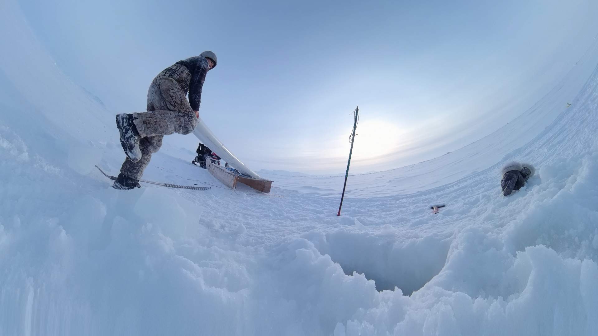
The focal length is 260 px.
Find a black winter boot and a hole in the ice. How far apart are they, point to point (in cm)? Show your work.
Black winter boot: pixel (128, 136), depth ≈ 160.9 cm
Hole in the ice: pixel (388, 259), depth ≈ 167.2 cm
Gap in the image plane ≈ 179.1 cm
Depth gap = 167.2 - 160.9 = 6.3 cm
Distance = √(gap in the image plane² + depth gap²) = √(179.1² + 6.3²) = 179.2 cm
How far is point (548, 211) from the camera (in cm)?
125.2
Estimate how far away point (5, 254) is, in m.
0.912
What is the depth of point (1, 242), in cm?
92.2
